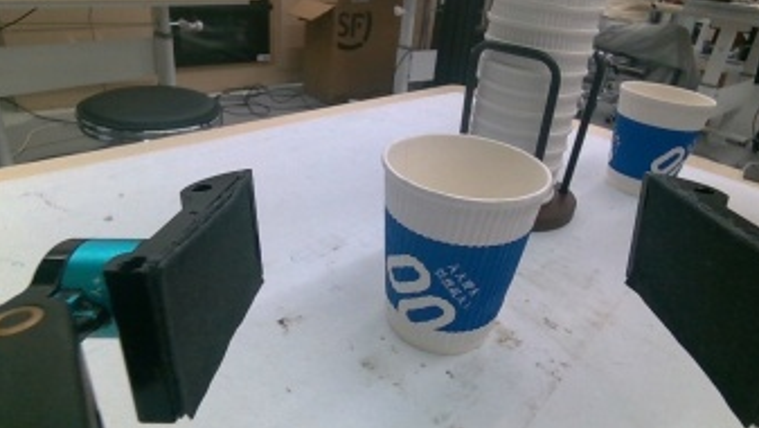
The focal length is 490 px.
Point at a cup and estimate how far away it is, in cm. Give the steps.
Position in the image: (438, 307)
Opposite edges: (468, 136), (468, 350)
Size in the image = 350 − 136 = 214 px
True size ≈ 10.8 cm
Distance = focal length × true size ÷ size in the image = 490 × 10.8 ÷ 214 = 24.7 cm
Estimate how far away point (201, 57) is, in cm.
264.7
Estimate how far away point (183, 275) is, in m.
0.072
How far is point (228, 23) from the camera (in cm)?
268.9
